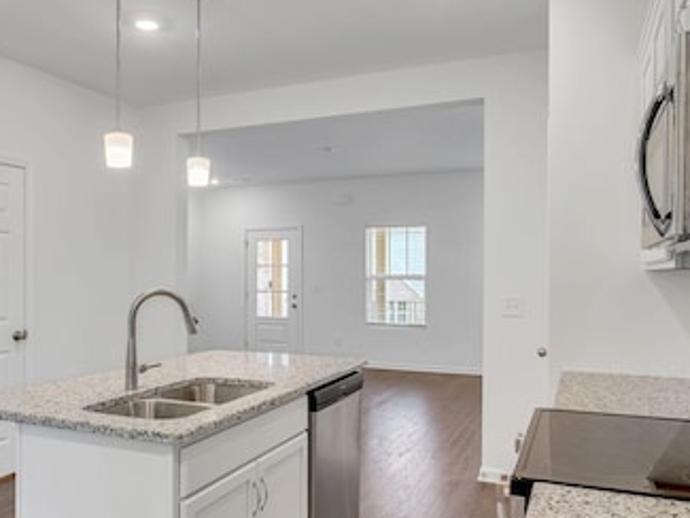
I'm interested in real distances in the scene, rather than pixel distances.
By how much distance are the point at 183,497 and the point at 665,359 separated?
194 centimetres

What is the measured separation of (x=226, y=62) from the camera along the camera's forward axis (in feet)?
12.8

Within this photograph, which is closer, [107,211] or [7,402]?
[7,402]

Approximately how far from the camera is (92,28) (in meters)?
3.32

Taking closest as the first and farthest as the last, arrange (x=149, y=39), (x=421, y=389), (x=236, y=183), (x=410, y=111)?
1. (x=149, y=39)
2. (x=410, y=111)
3. (x=421, y=389)
4. (x=236, y=183)

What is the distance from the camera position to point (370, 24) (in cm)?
335

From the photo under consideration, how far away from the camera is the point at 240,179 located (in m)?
8.37

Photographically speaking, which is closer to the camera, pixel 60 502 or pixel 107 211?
pixel 60 502

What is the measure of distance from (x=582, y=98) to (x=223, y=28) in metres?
1.90

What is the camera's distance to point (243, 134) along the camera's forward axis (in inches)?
205

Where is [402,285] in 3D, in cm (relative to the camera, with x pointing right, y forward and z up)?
(73, 818, -36)

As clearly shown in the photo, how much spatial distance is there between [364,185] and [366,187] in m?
0.04

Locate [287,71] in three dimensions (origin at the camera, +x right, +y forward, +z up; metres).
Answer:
(-0.40, 4.09, 1.25)

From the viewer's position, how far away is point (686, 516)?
3.53ft

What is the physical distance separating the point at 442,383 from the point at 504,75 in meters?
4.27

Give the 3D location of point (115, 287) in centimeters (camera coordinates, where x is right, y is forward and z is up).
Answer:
(-181, 464, -22)

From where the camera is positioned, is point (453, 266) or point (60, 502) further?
point (453, 266)

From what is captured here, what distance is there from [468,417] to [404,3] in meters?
3.78

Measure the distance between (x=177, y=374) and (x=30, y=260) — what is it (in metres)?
1.96

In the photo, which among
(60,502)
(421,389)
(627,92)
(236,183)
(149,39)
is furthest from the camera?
(236,183)

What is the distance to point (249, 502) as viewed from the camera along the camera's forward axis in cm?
202

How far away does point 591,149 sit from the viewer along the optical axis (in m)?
2.71

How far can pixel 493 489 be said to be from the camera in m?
3.68
